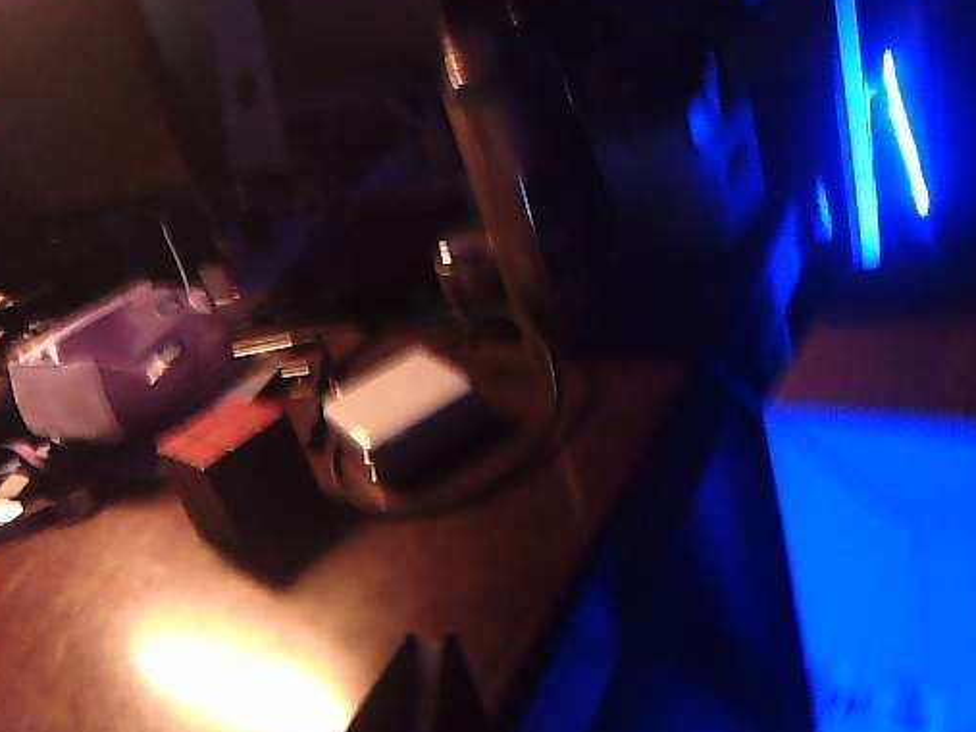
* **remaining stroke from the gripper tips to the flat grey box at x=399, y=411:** 14.3 in.
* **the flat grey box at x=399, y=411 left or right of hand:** Left.
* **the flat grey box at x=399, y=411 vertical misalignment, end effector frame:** 9.9 in down.
